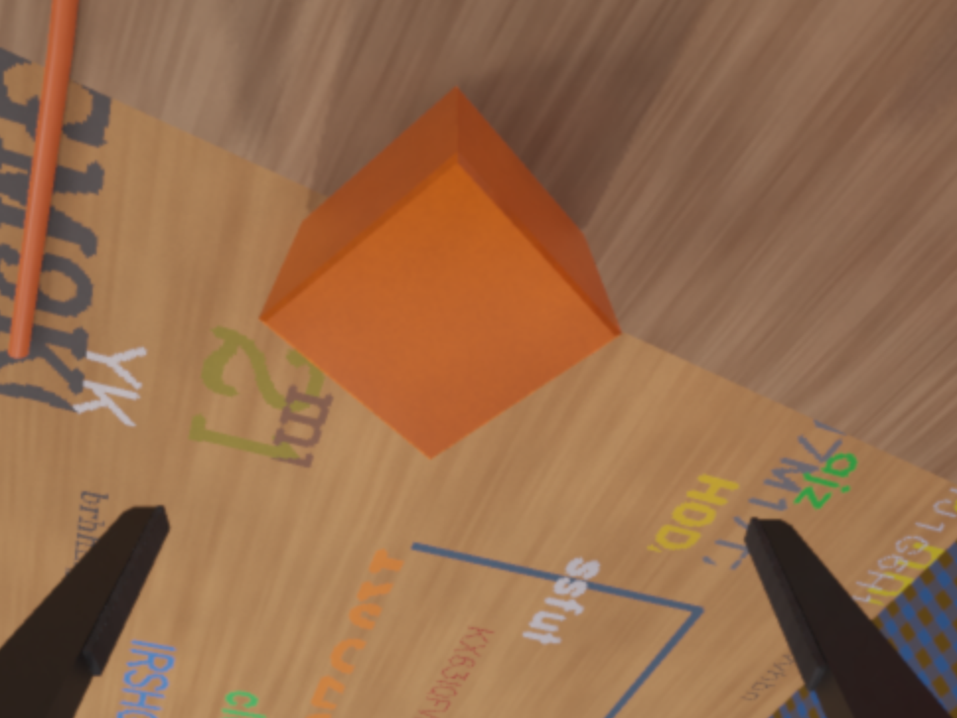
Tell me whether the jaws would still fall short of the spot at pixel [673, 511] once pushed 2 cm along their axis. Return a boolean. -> true
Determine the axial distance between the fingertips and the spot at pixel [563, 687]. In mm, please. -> 36
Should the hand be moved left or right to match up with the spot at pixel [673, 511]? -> right
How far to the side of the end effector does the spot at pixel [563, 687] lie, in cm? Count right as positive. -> 2.9
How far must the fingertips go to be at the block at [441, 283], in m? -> 0.043
